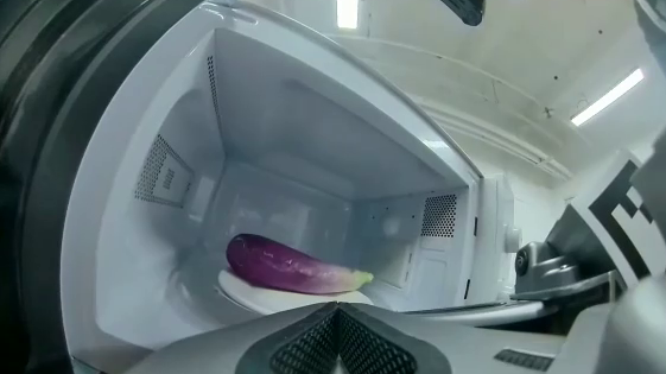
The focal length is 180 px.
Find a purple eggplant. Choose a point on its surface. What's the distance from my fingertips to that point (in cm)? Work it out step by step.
Where the fingertips would meet: at (354, 292), depth: about 11.0 cm
Purple eggplant: at (259, 259), depth: about 15.0 cm
Forward = object depth - fingertip depth = 15.0 - 11.0 = 4.0 cm
Right of the fingertips: about -8.2 cm
Down from the fingertips: about -0.9 cm
Distance = sqrt(forward^2 + right^2 + down^2) = sqrt(4.0^2 + (-8.2)^2 + (-0.9)^2) = 9.2 cm
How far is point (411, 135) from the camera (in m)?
0.139
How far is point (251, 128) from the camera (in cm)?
18.4
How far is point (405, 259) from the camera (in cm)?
24.0
